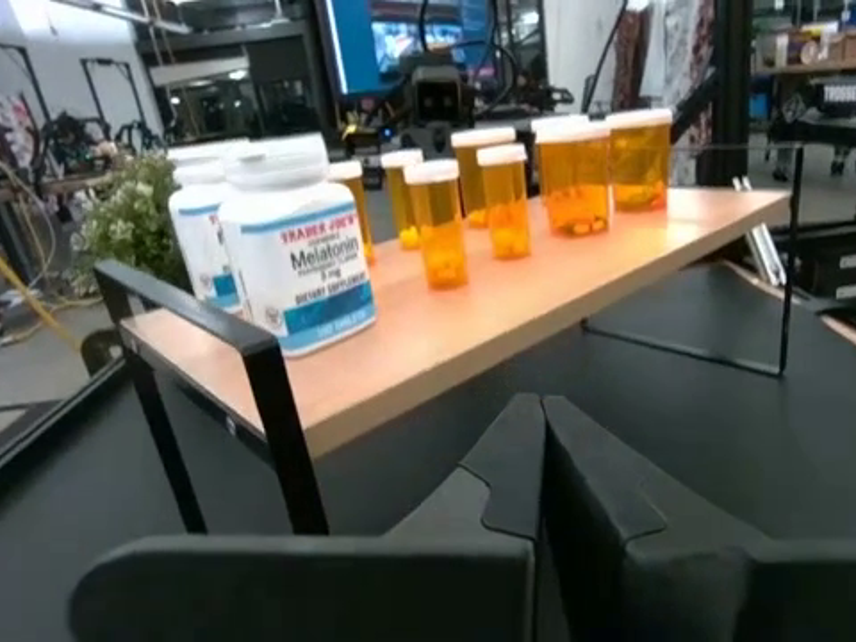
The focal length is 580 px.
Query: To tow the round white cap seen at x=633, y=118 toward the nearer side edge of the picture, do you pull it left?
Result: No
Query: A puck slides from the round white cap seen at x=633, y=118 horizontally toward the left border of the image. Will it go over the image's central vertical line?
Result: Yes
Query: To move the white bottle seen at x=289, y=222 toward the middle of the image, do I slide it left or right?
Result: Right
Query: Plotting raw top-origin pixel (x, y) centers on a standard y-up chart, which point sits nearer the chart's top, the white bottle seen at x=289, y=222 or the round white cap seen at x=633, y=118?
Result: The white bottle
